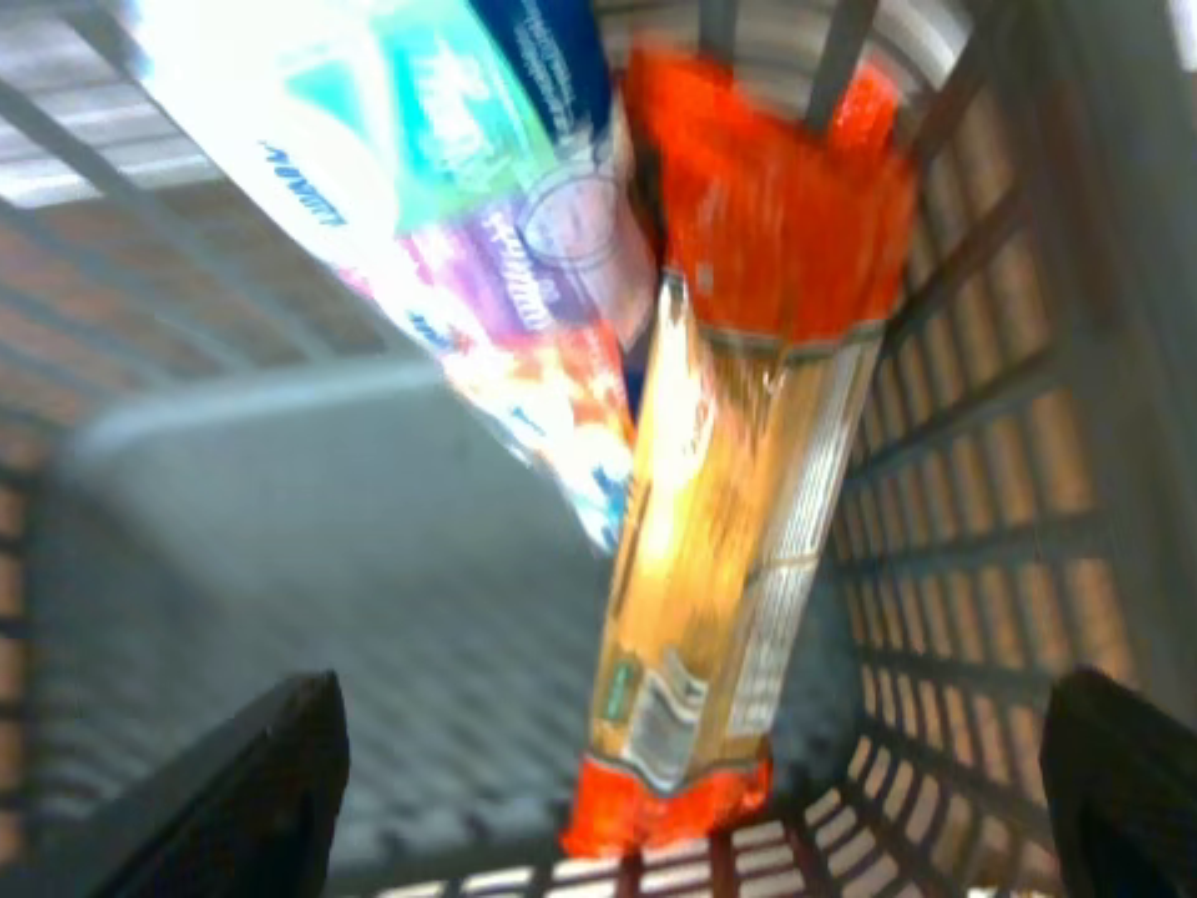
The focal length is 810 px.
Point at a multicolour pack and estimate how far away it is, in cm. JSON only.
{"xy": [405, 120], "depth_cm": 13.8}
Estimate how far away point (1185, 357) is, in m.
0.14
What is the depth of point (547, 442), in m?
0.26
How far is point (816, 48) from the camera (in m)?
0.20
